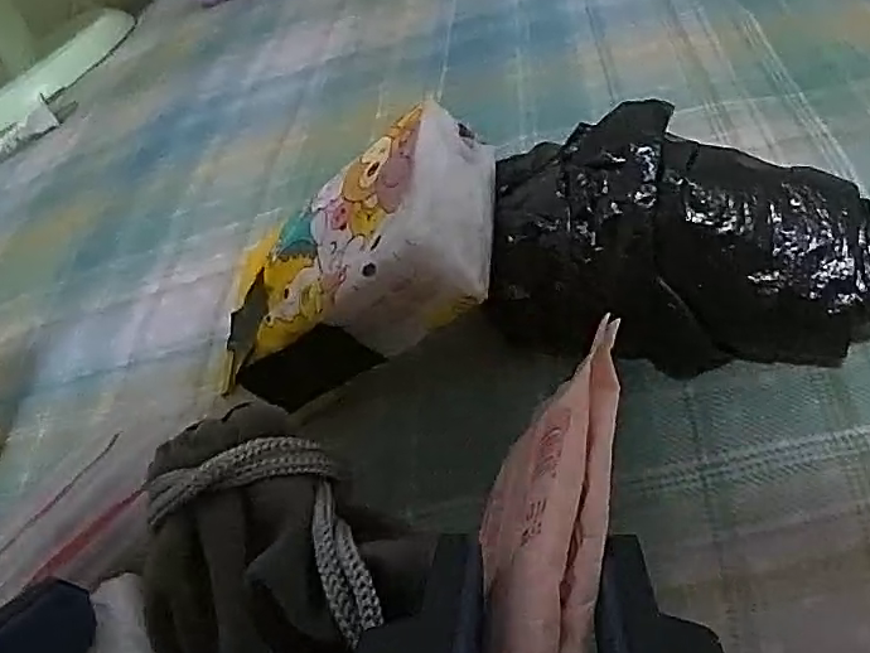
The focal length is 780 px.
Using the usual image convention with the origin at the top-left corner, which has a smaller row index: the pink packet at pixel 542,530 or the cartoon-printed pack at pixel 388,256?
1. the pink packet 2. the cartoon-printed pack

2.

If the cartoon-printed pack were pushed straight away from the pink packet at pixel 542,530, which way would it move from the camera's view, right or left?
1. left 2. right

1.

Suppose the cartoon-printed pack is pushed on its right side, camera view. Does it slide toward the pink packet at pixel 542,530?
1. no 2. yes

1.

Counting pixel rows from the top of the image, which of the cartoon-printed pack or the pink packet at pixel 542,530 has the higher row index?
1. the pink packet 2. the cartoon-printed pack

1.

